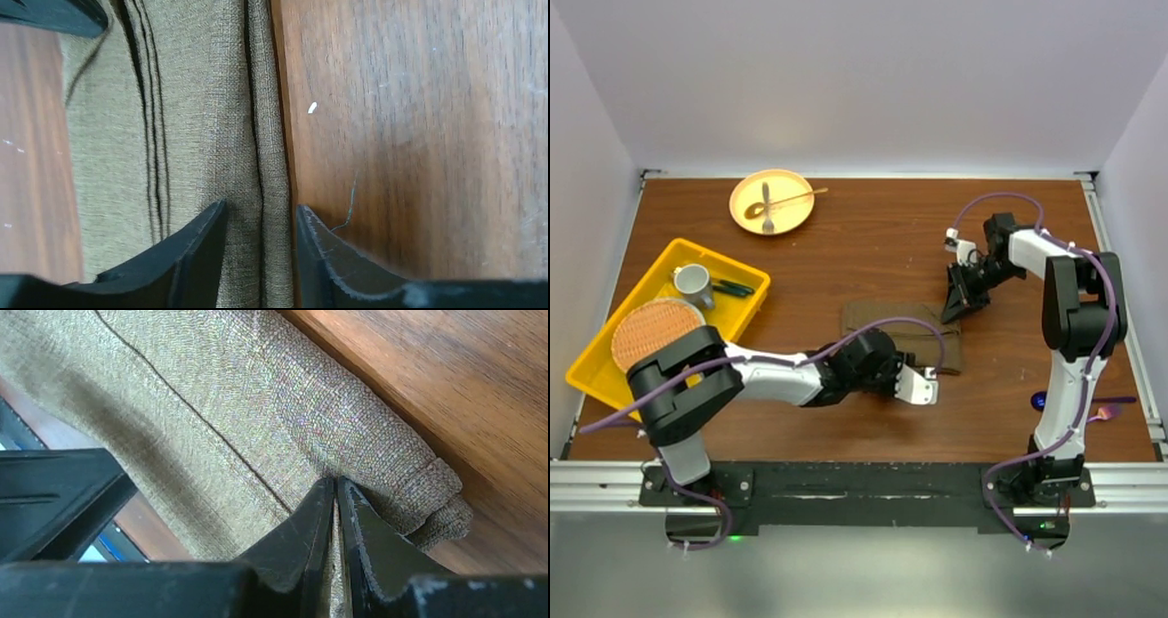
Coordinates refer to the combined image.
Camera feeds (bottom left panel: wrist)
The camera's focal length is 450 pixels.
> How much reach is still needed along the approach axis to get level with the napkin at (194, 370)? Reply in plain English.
Looking down the gripper's axis, the fingertips are behind the napkin at (194, 370) by 4.3 cm.
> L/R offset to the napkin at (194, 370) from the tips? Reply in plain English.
The lateral move that lines the hand up with the napkin at (194, 370) is 5.3 cm left.
